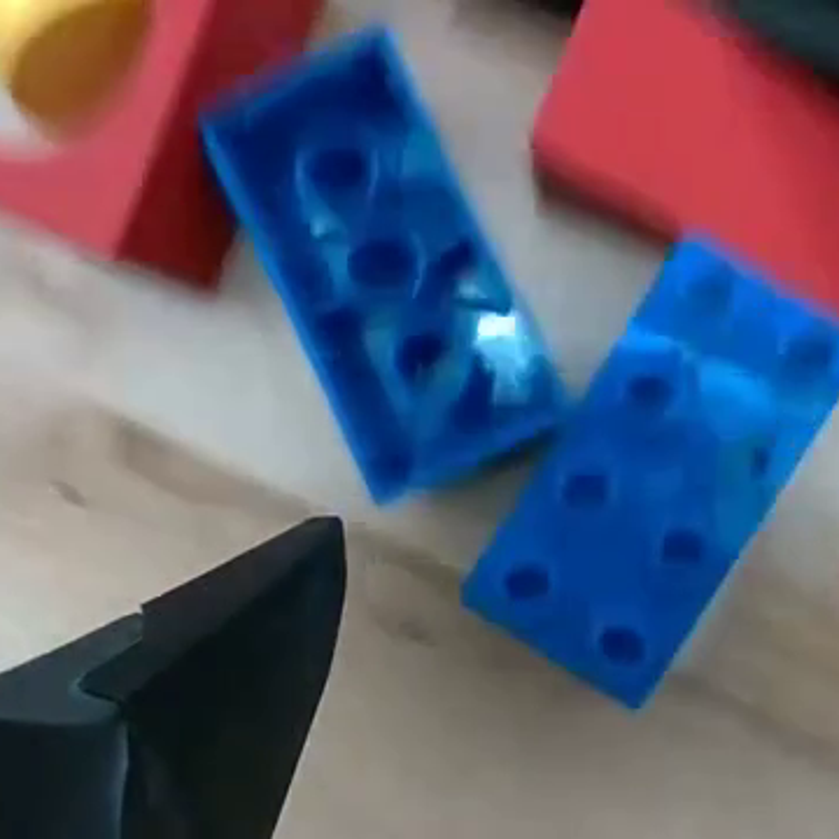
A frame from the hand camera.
You point straight at the red block @ [723, 143] after moving 1 inch to the right and 2 inches up.
Looking through the camera, the red block @ [723, 143] is about 4 inches away.
